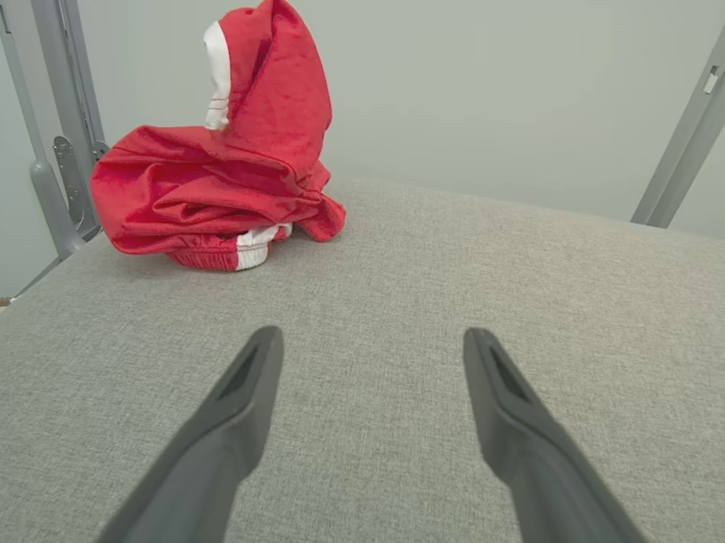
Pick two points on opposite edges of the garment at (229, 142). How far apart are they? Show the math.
True size ≈ 17.1 cm
Endpoints: (92, 189), (331, 109)
Apparent size = sqrt((331 - 92)^2 + (189 - 109)^2) = 252 px
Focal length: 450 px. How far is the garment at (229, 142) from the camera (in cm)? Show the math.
Depth = focal length * true size / apparent size = 450 * 17.1 / 252 = 30.5 cm
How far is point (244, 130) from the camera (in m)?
0.279
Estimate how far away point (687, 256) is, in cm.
40.8
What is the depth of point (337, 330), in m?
0.277
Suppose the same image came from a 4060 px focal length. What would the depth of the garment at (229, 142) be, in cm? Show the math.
Depth = focal length * true size / apparent size = 4060 * 17.1 / 252 = 275.5 cm
